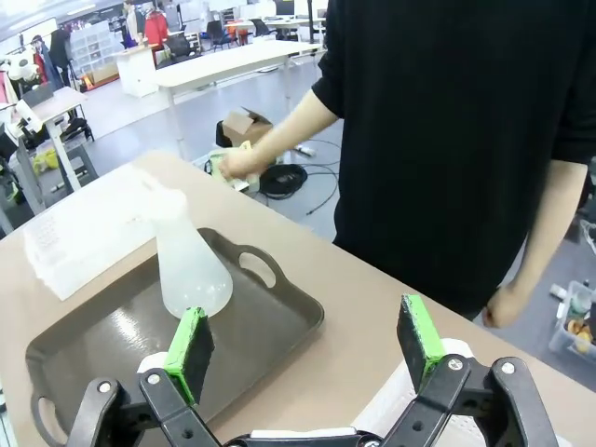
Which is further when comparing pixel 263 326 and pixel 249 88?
pixel 249 88

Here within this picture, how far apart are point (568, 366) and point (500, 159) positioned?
1.30m

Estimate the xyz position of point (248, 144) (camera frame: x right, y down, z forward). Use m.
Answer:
(-0.329, -0.565, 2.135)

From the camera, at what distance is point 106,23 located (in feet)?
15.69

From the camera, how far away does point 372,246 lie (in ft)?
1.83

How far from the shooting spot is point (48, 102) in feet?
6.27

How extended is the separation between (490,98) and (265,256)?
0.36m

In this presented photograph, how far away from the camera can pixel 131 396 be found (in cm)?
8.6

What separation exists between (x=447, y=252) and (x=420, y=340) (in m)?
0.41

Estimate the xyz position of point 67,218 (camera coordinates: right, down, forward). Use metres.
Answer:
(-0.494, -0.028, 0.603)

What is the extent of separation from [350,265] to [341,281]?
0.04m

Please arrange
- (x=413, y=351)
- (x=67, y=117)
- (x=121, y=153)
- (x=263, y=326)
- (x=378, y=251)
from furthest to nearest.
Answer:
1. (x=67, y=117)
2. (x=121, y=153)
3. (x=378, y=251)
4. (x=263, y=326)
5. (x=413, y=351)

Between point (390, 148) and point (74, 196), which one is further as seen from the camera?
point (74, 196)

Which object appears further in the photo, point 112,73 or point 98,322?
point 112,73

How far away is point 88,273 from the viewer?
1.660ft

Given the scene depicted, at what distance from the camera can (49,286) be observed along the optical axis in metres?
0.45

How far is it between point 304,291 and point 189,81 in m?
1.57

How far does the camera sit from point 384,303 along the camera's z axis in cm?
45.3

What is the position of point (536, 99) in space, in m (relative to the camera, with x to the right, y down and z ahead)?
(0.278, -0.154, 0.302)

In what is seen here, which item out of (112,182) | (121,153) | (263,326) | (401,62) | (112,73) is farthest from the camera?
(112,73)

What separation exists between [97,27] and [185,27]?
1789 millimetres

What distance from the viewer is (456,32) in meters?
0.31

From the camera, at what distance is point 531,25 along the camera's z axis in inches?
10.28
